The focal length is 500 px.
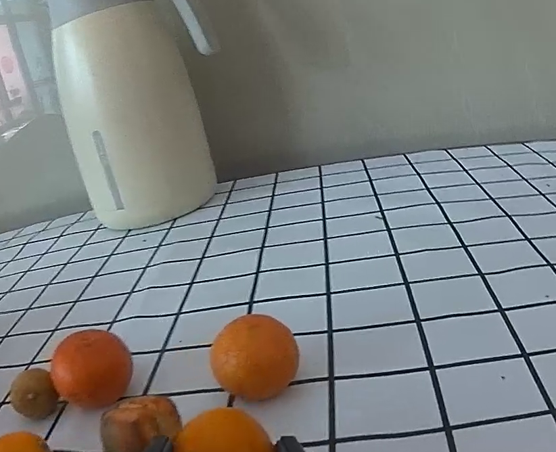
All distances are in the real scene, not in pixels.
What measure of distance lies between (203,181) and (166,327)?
22.5cm

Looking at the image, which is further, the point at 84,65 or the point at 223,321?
the point at 84,65

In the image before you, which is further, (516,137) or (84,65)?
(516,137)

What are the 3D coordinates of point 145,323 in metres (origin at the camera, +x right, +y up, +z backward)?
(-0.084, -0.061, -0.309)

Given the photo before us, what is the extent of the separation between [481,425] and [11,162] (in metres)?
0.635

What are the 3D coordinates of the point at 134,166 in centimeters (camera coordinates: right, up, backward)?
(-13.0, 5.8, -45.6)

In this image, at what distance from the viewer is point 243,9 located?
1.744 ft

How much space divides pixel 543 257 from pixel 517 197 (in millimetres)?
107

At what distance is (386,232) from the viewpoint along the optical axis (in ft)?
1.201

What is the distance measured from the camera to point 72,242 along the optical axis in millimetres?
494

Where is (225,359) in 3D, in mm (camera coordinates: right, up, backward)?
(-22, -57, -213)

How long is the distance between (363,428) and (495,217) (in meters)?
0.230

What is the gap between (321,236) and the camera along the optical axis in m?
0.381

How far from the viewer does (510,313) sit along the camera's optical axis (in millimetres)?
246

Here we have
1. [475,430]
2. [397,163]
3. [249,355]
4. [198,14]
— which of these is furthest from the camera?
[397,163]

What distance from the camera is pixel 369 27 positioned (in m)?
0.528

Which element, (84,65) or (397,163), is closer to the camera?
(84,65)

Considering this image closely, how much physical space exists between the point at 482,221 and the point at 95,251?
33.7cm

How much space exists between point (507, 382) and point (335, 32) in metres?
0.438

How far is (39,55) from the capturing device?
55.9 cm

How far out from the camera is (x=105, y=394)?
0.224 m

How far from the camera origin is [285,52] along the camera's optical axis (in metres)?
0.546

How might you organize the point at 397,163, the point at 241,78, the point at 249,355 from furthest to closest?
the point at 241,78
the point at 397,163
the point at 249,355
